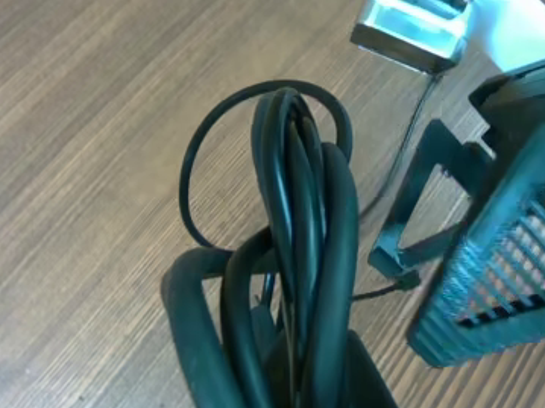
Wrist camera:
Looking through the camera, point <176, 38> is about 42.4 cm away.
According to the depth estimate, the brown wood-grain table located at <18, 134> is 41.2 cm from the camera.
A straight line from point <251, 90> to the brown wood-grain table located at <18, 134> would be 18.9 cm long.
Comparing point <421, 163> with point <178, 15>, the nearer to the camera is point <421, 163>.
